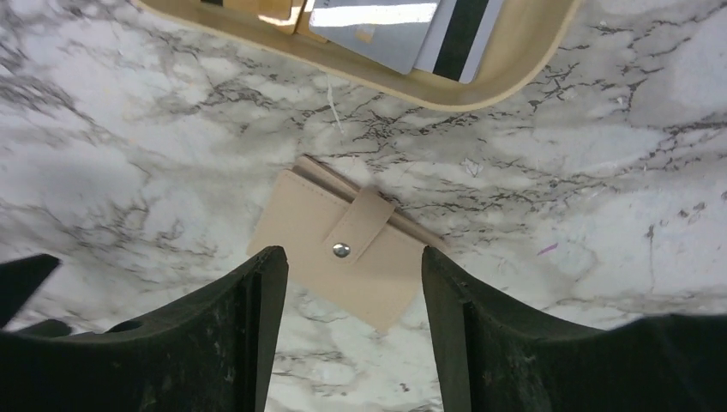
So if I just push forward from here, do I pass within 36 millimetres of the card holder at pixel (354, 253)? No.
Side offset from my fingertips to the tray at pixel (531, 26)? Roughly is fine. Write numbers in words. Right: seventy-three millimetres.
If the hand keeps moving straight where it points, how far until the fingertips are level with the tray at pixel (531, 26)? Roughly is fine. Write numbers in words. Seventy-two millimetres.
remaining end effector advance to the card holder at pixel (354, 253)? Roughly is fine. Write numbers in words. Thirty-six millimetres.
